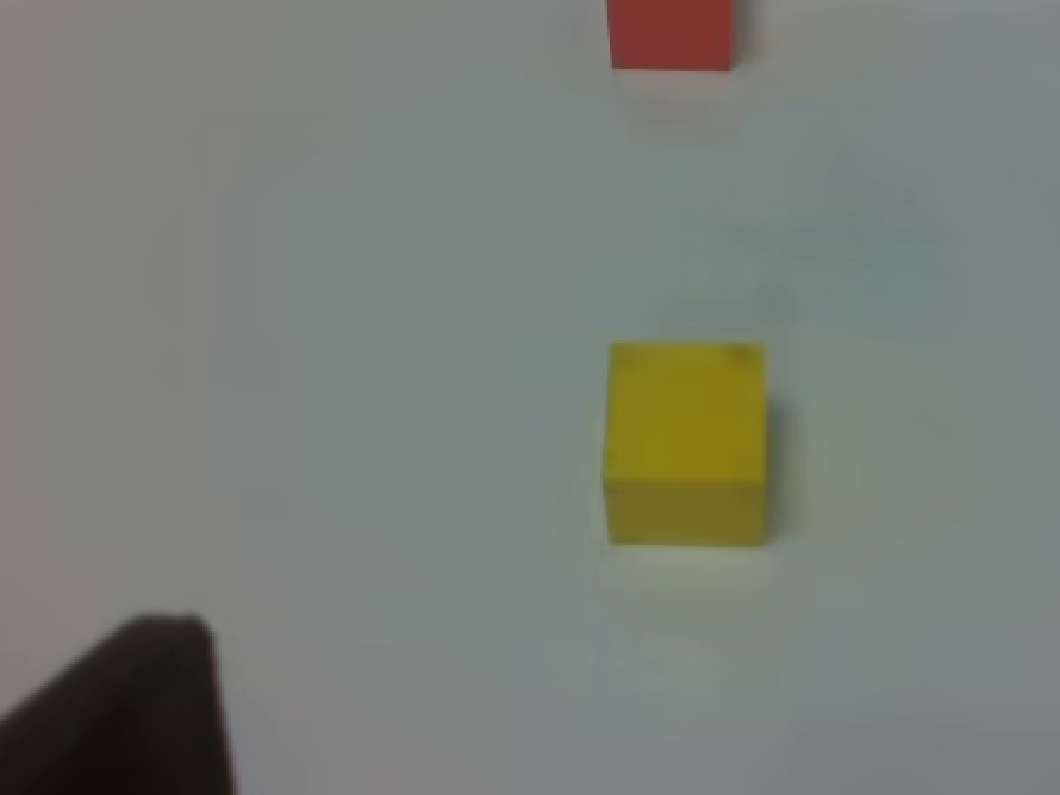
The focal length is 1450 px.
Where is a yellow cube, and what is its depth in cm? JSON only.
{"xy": [682, 470], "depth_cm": 34.9}
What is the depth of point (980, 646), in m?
0.363
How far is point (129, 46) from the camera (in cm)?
49.0
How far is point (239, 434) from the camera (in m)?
0.401
